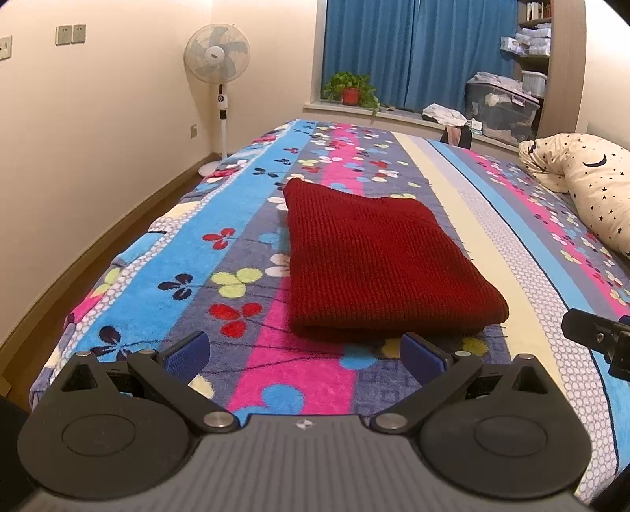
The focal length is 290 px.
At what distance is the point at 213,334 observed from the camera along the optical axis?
0.311 m

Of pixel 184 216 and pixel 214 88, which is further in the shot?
pixel 214 88

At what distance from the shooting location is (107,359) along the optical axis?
0.258 meters

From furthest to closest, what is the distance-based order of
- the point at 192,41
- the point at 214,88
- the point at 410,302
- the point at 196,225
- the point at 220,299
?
1. the point at 214,88
2. the point at 192,41
3. the point at 196,225
4. the point at 220,299
5. the point at 410,302

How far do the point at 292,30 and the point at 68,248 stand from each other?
193.0cm

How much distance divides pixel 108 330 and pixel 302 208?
0.311 meters

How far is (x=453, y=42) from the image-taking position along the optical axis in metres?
1.826

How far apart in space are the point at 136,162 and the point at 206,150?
0.789 m

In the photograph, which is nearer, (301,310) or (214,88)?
(301,310)

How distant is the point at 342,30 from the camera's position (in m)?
1.986

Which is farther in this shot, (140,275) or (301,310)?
(140,275)

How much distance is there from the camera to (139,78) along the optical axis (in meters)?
1.136

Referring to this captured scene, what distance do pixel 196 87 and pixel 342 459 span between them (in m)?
2.195

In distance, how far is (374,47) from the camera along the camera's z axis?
2.034 meters

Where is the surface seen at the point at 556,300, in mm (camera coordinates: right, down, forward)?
(467, 68, 405)

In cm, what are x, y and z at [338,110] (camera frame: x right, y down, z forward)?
(21.2, -110.8, 190.2)

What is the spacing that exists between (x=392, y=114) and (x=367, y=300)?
6.605 ft

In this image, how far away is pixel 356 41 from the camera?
2.028m

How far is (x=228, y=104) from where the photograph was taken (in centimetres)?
188.3

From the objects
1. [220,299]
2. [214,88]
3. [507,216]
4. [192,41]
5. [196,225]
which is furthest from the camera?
[214,88]

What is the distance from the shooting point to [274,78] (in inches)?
70.32

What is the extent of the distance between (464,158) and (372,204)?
3.666 ft

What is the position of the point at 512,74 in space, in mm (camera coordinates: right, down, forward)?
(1941, -1811, 1847)
